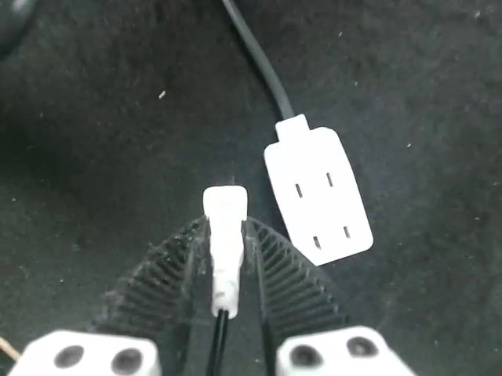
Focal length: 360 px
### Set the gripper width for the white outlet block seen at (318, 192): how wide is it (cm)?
Just about 3 cm.

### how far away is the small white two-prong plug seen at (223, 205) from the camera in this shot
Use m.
That's 0.13 m.

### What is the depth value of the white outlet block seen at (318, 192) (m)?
It's 0.13 m away.

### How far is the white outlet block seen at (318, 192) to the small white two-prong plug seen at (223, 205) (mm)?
I get 35 mm.

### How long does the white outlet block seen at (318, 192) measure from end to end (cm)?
I make the white outlet block seen at (318, 192) about 6 cm.

